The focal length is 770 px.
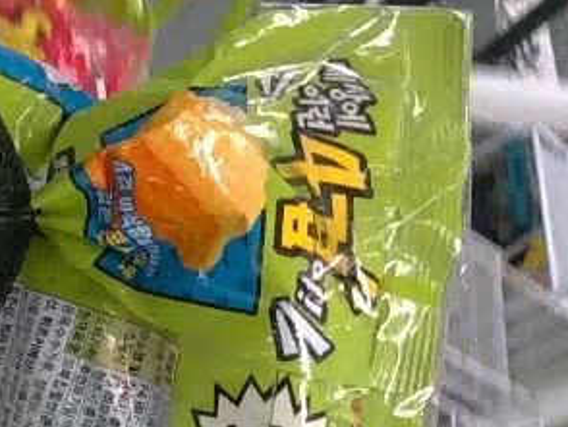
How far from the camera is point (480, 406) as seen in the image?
49.3 cm

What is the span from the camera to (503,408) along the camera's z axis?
0.49 m

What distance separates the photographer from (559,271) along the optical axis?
163.5 centimetres

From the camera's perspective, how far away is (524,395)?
484 mm
